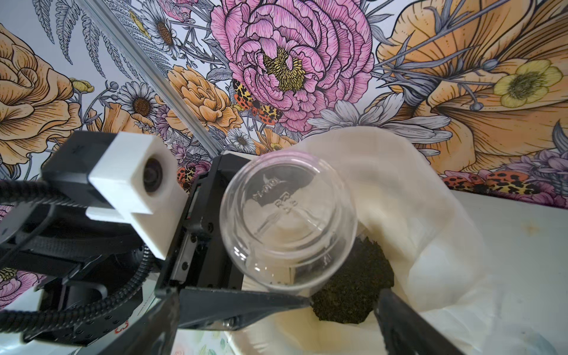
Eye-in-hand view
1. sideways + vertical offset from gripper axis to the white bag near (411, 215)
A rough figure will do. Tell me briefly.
Move 17 cm to the right and 6 cm down.
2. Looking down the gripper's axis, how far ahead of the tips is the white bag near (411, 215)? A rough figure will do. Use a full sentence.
To be level with the white bag near (411, 215), the gripper must still advance 15 cm.
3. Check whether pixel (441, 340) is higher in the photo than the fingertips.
No.
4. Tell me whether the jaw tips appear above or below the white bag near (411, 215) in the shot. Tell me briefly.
In the shot, the jaw tips are below the white bag near (411, 215).
